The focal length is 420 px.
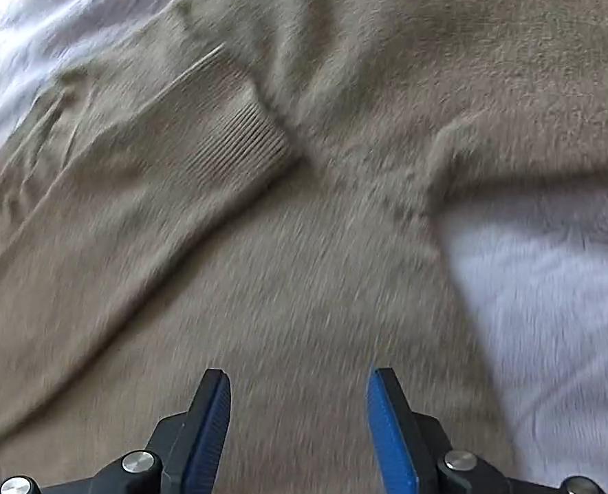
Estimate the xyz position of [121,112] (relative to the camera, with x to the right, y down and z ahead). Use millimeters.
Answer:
(-109, -82, 229)

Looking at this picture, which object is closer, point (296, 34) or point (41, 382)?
point (296, 34)

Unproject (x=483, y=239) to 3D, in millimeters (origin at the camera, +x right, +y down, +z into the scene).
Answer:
(65, -3, 144)

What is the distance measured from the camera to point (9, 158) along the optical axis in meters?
0.274

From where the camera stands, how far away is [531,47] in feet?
0.470

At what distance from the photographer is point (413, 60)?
0.167 metres

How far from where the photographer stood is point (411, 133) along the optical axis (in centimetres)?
16.3

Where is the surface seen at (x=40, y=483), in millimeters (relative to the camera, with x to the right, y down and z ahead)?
(-186, 163, 220)

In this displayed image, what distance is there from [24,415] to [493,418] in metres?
0.298

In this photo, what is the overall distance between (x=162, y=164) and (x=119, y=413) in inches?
5.28

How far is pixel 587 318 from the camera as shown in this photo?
11.9 cm

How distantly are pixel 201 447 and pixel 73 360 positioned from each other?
0.184m

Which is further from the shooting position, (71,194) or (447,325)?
(71,194)

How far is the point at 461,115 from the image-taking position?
155 millimetres

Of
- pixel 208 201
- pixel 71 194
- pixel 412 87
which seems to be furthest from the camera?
pixel 71 194

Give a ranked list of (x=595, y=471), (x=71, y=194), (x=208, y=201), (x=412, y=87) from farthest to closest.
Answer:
(x=71, y=194), (x=208, y=201), (x=412, y=87), (x=595, y=471)

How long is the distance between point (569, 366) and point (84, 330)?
237mm

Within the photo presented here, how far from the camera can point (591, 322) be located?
11.8cm

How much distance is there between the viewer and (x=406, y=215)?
6.24 inches

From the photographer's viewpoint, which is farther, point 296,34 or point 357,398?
point 296,34

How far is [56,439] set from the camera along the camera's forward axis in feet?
0.718

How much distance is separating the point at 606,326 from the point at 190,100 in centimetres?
21.5

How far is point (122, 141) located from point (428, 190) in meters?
0.172
